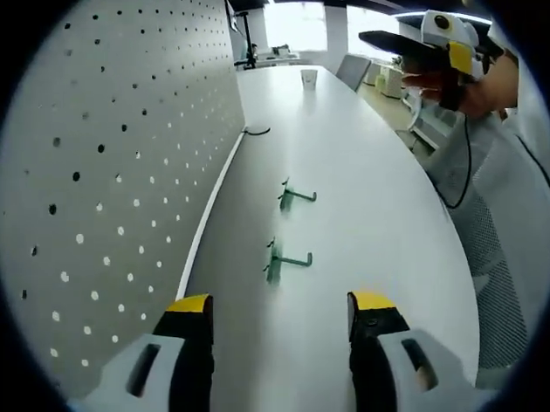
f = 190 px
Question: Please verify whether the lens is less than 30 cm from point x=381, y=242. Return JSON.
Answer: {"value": true}

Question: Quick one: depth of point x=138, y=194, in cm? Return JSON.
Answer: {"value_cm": 11.3}

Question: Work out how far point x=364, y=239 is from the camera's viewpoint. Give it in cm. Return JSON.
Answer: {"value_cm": 18.6}

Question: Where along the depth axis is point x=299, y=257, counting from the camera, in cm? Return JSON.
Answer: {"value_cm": 18.2}

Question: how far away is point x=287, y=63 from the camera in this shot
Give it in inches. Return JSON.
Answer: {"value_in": 106.4}

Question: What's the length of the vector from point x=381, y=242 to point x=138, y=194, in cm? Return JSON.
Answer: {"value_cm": 23.9}

